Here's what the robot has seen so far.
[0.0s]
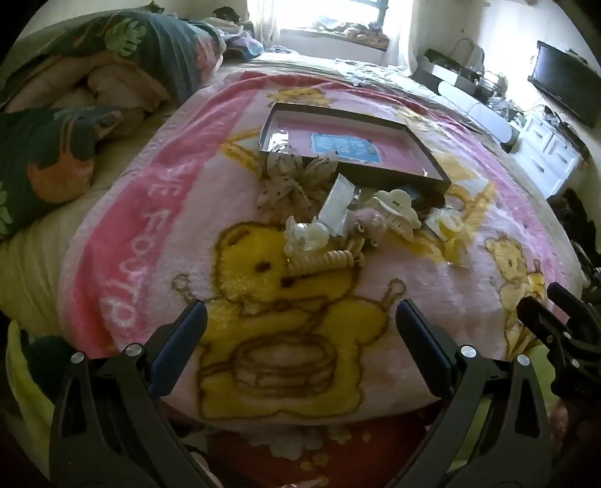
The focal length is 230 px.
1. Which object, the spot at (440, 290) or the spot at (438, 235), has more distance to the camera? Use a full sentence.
Of the two, the spot at (440, 290) and the spot at (438, 235), the farther is the spot at (438, 235).
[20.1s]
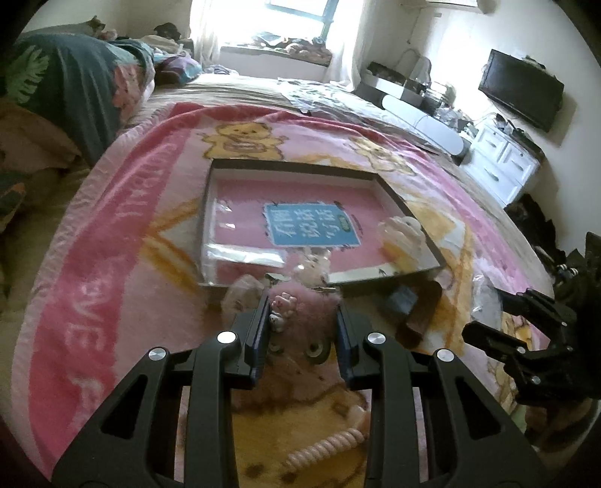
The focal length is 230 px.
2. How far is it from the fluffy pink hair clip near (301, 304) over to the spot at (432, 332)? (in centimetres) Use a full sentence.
distance from the fluffy pink hair clip near (301, 304) to the spot at (432, 332) is roughly 21.8 cm
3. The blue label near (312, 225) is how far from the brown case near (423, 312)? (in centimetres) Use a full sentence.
Between the brown case near (423, 312) and the blue label near (312, 225), the distance is 18.0 cm.
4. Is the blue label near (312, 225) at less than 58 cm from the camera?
Yep
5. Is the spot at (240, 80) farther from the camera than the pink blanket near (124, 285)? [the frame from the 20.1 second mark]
Yep
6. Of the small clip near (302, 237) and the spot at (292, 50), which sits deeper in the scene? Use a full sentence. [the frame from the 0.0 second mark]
Ranking the small clip near (302, 237) and the spot at (292, 50) by depth, the farther comes out as the spot at (292, 50).
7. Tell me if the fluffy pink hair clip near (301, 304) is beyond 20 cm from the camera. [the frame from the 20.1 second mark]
Nope
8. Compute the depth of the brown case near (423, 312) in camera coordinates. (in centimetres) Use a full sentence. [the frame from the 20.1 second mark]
By my estimate, the brown case near (423, 312) is 23.4 cm from the camera.
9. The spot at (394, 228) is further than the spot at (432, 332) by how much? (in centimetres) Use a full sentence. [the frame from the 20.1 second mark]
With the spot at (432, 332) set to zero depth, the spot at (394, 228) sits at 6.9 cm.
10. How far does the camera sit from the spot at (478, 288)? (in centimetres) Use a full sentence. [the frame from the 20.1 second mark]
From the lens, the spot at (478, 288) is about 13.8 cm away.
